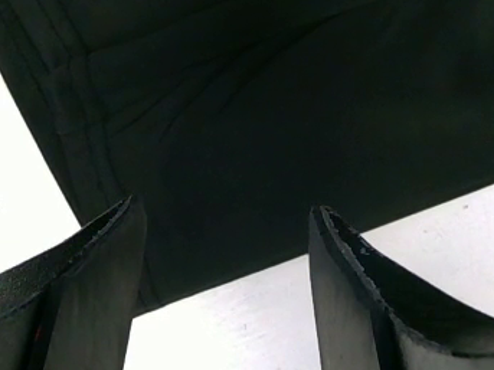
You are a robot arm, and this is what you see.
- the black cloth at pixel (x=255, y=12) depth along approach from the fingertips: 99 mm
